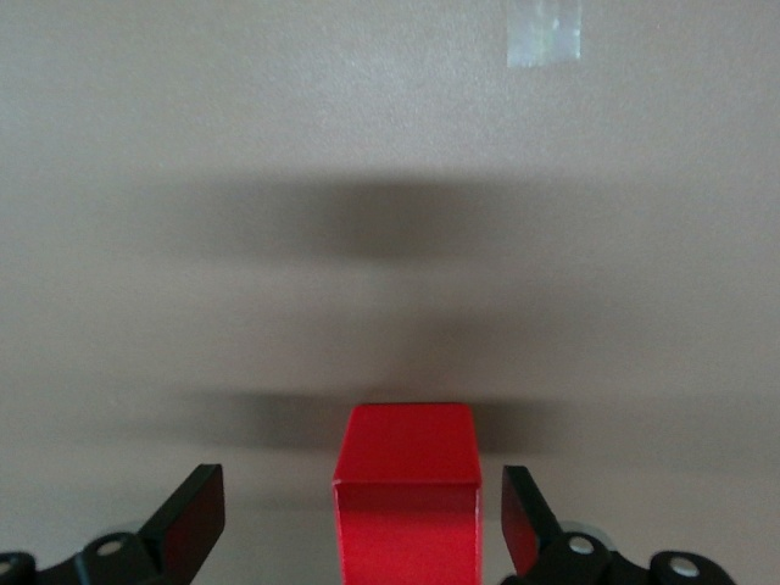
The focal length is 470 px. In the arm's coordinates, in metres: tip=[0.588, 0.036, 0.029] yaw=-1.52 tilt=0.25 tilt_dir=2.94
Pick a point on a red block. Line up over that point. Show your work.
Red block: pixel (407, 488)
Spot straight below the gripper: (364, 476)
Error right in the picture ~ 0.015 m
Error up in the picture ~ 0.005 m, after correcting for the viewing angle (in raw pixels, the point is below the landing spot)
Picture right, in the arm's axes = (cos(yaw), sin(yaw)) = (cos(-1.52), sin(-1.52)) = (0.051, -0.999)
Picture up, in the arm's axes = (-sin(yaw), cos(yaw)) = (0.999, 0.051)
Move = error right * picture right + error up * picture up = 0.015 * (0.051, -0.999) + 0.005 * (0.999, 0.051) = (0.006, -0.015) m
New position = tip + move = (0.588, 0.036) + (0.006, -0.015) = (0.594, 0.021) m
Distance to move = sqrt(0.006**2 + (-0.015)**2) = 0.016 m
Lined up to begin with (within 0.02 m)? 0.016 < 0.02, so yes
